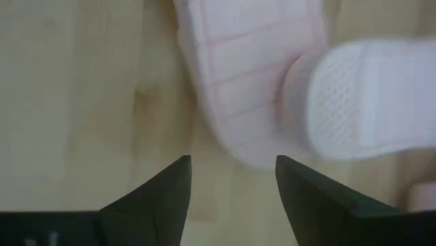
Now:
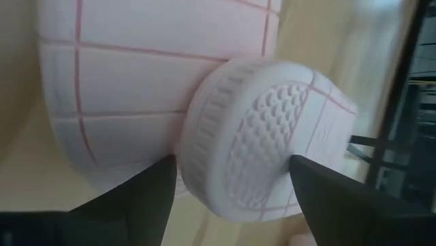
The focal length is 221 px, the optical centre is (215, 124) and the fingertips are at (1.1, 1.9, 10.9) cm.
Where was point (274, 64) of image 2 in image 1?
[328, 52]
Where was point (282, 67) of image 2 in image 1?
[335, 52]
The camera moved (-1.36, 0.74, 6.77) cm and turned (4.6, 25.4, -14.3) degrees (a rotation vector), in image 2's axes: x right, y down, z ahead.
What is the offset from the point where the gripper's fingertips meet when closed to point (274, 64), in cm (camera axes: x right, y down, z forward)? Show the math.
In image 1: (328, 52)
Lens distortion: small
Without the rotation = (328, 52) rotated by (-4.6, -25.4, 14.3) degrees = (231, 93)
Disparity in x = 231 - 274 = -43 px
Pixels from centre = 231 - 215 = 16 px
Depth = (focal length * move right - pixels from centre * move ahead) / disparity = (221 * (-1.36) - 16 * 6.77) / (-43) = (-300.56 - 108.32) / (-43) = -408.88 / (-43) = 9.5 cm
Right of the camera = (x - centre x) * depth / focal length = (274 - 215) * 9.5 / 221 = 2.5 cm
Down from the camera = (y - centre y) * depth / focal length = (64 - 124) * 9.5 / 221 = -2.6 cm
Offset = (right, down, depth) - fingertips = (2.5, -2.6, 9.5) - (1.1, 1.9, 10.9) = (1.4, -4.5, -1.4) cm
Between the fingers? no
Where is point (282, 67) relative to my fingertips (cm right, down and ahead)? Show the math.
In image 1: (335, 52)
Lens distortion: small
Without the rotation = (335, 52) rotated by (-4.6, -25.4, 14.3) degrees = (236, 95)
Disparity in x = 236 - 282 = -46 px
Pixels from centre = 236 - 215 = 21 px
Depth = (focal length * move right - pixels from centre * move ahead) / disparity = (221 * (-1.36) - 21 * 6.77) / (-46) = (-300.56 - 142.17) / (-46) = -442.73 / (-46) = 9.6 cm
Right of the camera = (x - centre x) * depth / focal length = (282 - 215) * 9.6 / 221 = 2.9 cm
Down from the camera = (y - centre y) * depth / focal length = (67 - 124) * 9.6 / 221 = -2.5 cm
Offset = (right, down, depth) - fingertips = (2.9, -2.5, 9.6) - (1.1, 1.9, 10.9) = (1.8, -4.4, -1.3) cm
Between the fingers? no
